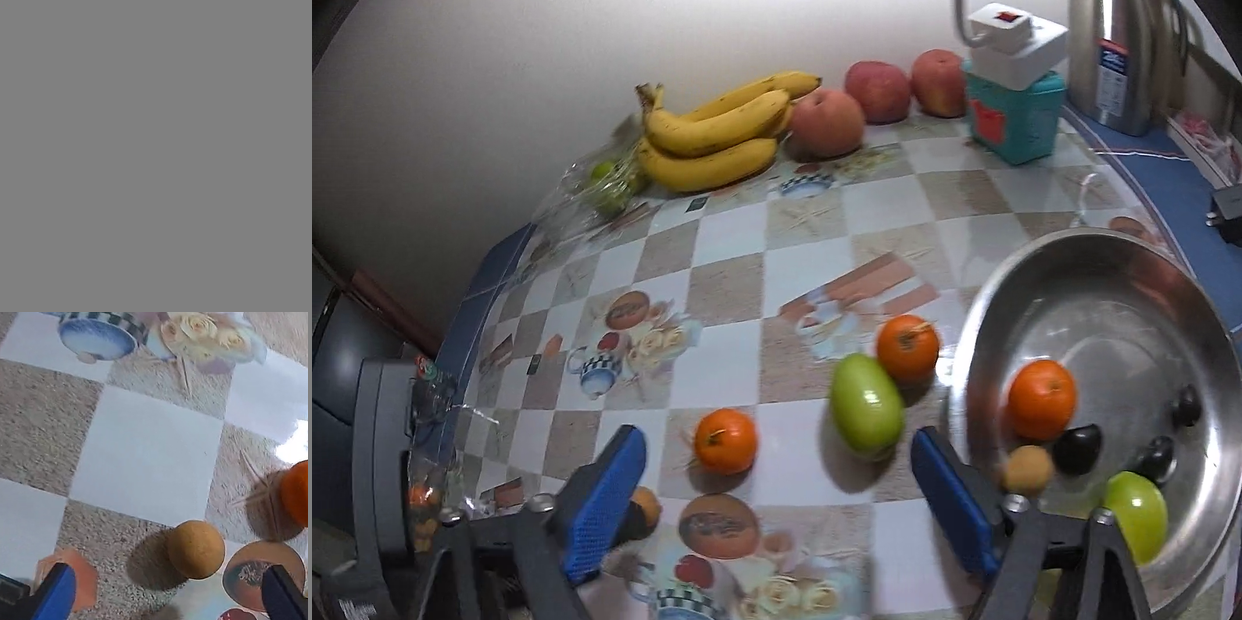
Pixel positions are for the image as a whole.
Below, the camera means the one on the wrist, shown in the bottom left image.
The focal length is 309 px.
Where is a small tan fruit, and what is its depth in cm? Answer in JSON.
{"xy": [194, 549], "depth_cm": 12.7}
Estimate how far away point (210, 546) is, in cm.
13.0
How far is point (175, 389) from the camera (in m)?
0.16
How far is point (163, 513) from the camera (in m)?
0.15
